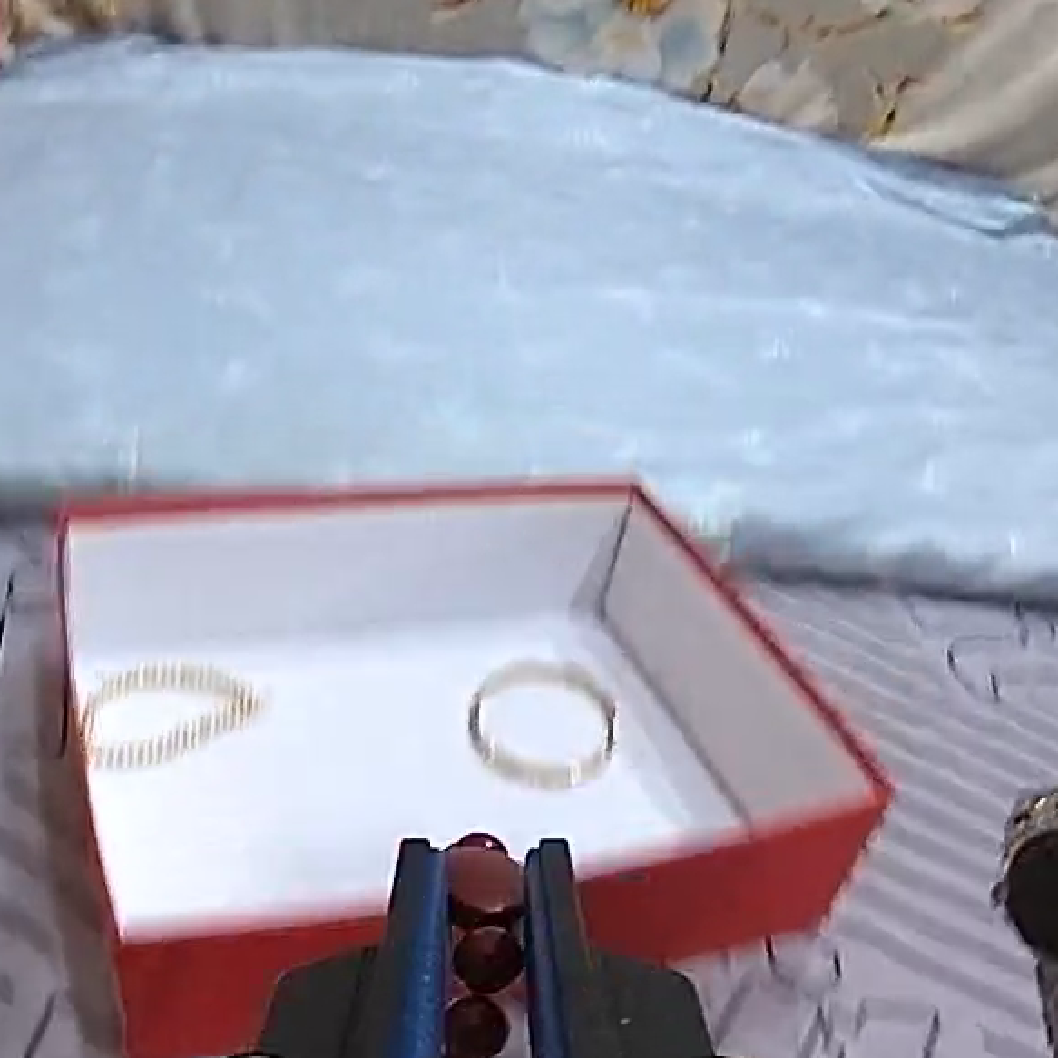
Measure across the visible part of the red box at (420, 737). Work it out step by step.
True size ≈ 24.4 cm
Endpoints: (84, 791), (803, 676)
Size in the image = sqrt((803 - 84)^2 + (791 - 676)^2) = 728 px
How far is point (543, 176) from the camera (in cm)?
91.6
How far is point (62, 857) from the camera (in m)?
0.323
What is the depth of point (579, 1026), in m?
0.086
